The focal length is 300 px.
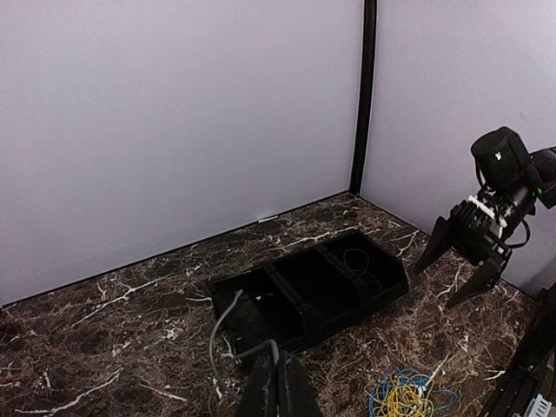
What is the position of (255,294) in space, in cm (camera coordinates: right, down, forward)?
(-2.9, 17.0, 57.9)

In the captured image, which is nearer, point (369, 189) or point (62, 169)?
point (62, 169)

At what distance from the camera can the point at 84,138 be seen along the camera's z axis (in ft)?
1.710

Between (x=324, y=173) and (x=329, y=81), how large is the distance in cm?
29.7

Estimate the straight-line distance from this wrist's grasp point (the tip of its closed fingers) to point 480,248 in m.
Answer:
0.322

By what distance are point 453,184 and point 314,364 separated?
2.037 ft

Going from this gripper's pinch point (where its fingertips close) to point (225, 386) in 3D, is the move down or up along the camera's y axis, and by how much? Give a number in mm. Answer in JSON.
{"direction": "down", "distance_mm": 225}

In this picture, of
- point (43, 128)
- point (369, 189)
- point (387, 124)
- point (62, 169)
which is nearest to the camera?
point (43, 128)

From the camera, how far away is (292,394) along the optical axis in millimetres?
68

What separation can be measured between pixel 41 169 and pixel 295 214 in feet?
2.235

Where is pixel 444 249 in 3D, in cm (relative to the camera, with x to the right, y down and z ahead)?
(24.0, 5.5, 36.3)

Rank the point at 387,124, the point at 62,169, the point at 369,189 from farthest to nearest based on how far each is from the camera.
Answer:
1. the point at 369,189
2. the point at 387,124
3. the point at 62,169

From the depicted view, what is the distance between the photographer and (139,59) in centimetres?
51.9

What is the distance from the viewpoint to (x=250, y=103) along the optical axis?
27.88 inches

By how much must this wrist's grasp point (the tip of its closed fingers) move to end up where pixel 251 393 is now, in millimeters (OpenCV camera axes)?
(-8, -5, -23)

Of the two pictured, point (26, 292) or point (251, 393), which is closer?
point (251, 393)

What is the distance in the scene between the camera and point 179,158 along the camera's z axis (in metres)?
0.665

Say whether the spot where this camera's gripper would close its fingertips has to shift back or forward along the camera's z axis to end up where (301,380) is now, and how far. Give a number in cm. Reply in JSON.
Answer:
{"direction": "back", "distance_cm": 1.8}

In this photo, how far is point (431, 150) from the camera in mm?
770

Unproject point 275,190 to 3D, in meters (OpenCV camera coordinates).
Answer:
(0.015, -0.056, 0.871)

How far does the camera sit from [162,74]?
0.560m

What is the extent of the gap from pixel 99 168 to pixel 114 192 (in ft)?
0.220

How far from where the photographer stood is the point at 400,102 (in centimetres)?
81.3

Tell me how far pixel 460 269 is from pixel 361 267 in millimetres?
273

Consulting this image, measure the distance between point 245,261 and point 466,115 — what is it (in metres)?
0.685

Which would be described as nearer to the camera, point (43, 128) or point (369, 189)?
point (43, 128)

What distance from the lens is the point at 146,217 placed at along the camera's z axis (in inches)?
26.61
